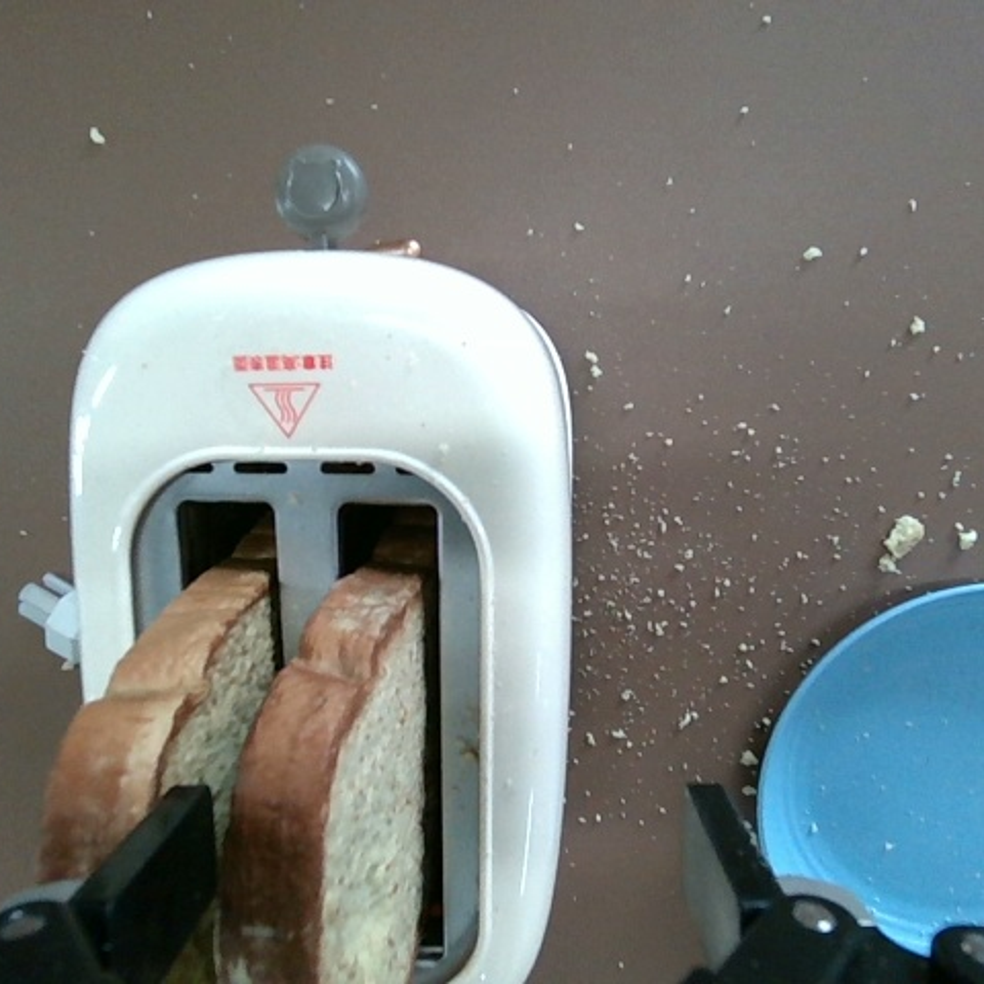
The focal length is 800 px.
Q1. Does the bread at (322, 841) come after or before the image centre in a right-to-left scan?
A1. After.

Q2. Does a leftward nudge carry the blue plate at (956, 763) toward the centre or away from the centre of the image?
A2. Toward the centre.

